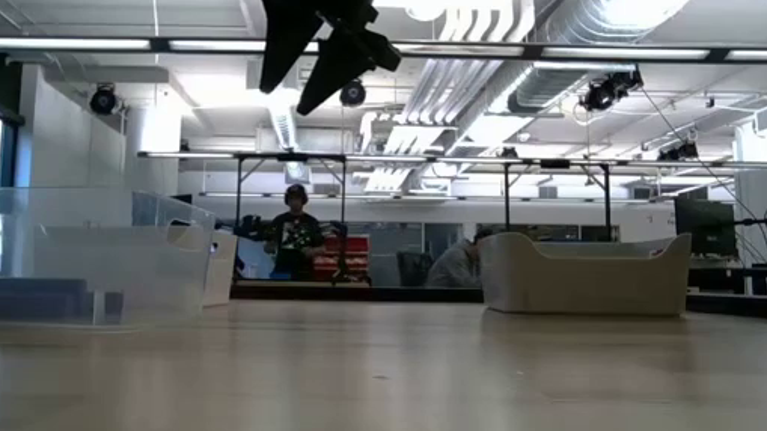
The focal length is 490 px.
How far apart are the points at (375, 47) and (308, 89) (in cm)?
8.3
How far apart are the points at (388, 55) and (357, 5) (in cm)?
6.7
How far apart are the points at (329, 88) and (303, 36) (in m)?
0.067
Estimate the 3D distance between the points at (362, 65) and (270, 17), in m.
0.092
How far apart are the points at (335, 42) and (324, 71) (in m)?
0.031
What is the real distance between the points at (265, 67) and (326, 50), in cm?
7.6
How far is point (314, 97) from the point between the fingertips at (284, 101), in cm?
3.0
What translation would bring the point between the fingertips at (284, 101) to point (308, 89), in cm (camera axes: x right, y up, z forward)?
2.1, 1.6, 1.9
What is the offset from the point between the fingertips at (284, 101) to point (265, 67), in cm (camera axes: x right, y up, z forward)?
-1.3, 2.1, -2.8
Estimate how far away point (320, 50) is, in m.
0.455
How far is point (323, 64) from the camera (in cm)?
44.9
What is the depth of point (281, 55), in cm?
39.0
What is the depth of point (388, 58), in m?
0.452
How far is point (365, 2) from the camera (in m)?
0.399
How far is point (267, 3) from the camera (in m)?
0.390
